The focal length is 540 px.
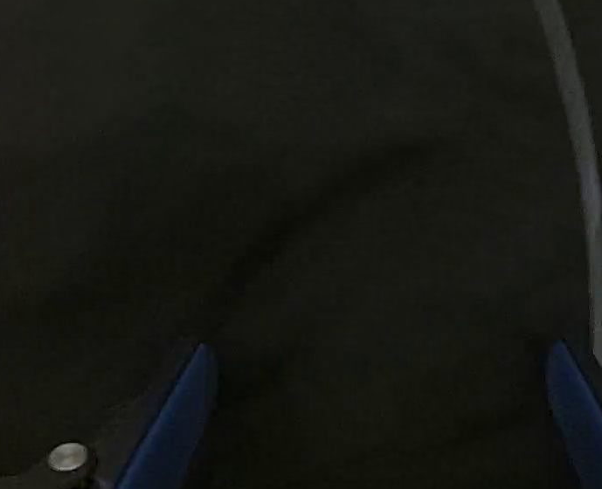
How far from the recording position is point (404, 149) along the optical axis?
154 millimetres

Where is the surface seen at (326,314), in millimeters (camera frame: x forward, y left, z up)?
(143, -6, -18)

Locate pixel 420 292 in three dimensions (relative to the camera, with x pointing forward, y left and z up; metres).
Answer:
(0.141, -0.031, -0.013)

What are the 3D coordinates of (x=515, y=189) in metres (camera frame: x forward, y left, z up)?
(0.148, -0.062, 0.016)

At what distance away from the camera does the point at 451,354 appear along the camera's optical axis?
0.135m

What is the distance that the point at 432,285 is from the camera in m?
0.141

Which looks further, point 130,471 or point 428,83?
point 428,83

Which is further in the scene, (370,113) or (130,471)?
(370,113)

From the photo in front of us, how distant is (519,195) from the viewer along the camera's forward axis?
14.7 centimetres

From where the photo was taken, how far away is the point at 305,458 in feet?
0.437

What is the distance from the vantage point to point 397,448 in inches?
5.14

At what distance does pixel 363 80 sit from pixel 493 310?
78 millimetres

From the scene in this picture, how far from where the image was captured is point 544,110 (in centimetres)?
15.6

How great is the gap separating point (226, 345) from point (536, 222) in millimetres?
93

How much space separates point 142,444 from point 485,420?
0.087 metres

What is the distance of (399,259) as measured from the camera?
0.475 ft

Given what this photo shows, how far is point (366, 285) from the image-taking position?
14.3cm

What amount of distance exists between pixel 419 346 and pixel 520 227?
0.146 feet

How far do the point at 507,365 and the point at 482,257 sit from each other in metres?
0.030

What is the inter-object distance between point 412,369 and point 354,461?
2.8 centimetres
